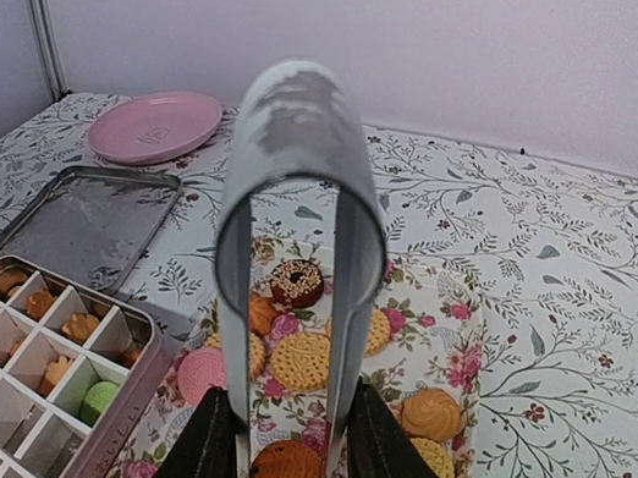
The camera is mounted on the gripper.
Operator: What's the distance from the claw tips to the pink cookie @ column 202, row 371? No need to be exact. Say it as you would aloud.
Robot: nineteen centimetres
